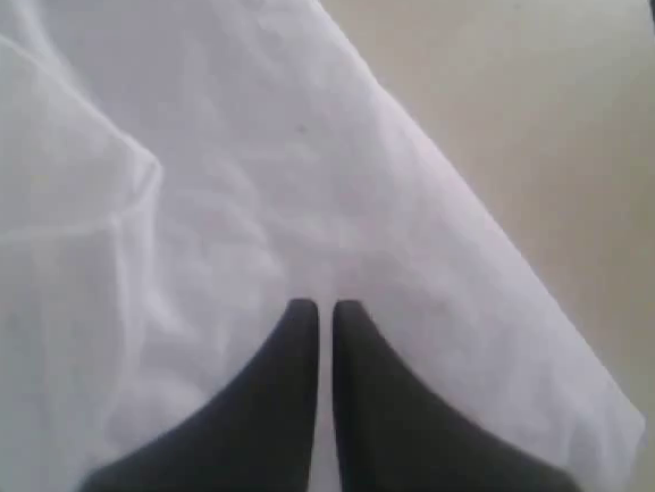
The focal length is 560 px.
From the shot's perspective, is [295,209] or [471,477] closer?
[471,477]

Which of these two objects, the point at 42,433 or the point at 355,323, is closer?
the point at 355,323

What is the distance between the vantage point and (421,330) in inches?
9.34

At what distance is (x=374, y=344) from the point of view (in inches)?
3.69

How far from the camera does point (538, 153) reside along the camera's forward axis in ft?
0.902

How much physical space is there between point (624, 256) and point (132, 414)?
0.767ft

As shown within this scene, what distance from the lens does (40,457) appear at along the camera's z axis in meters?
0.196

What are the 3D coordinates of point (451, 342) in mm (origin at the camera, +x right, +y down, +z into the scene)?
(53, 41, 239)

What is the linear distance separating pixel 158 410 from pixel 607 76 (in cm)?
27.2

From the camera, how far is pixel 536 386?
250 millimetres

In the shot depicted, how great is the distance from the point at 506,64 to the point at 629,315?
0.449 ft

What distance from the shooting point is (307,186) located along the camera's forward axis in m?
0.235

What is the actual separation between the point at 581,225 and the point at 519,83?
0.078m

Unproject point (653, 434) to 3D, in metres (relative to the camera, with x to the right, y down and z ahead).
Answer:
(0.150, 0.087, 0.261)

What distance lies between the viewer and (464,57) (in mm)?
274

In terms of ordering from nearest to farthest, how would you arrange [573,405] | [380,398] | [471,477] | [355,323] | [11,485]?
[471,477]
[380,398]
[355,323]
[11,485]
[573,405]

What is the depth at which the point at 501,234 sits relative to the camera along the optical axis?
258 mm

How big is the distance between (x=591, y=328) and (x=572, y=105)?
114 mm

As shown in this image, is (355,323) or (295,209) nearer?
(355,323)

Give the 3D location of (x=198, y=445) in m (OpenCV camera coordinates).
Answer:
(-0.015, 0.023, 0.066)

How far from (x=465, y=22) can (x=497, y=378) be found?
0.564ft

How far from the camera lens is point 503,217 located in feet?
0.862

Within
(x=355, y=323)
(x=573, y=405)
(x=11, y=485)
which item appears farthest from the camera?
(x=573, y=405)
